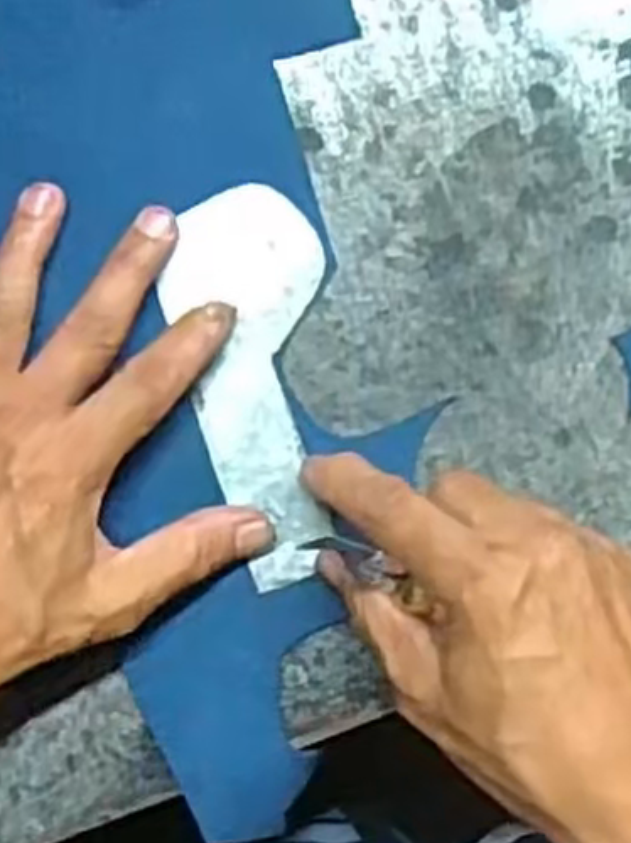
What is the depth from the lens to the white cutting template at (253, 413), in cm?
42.2
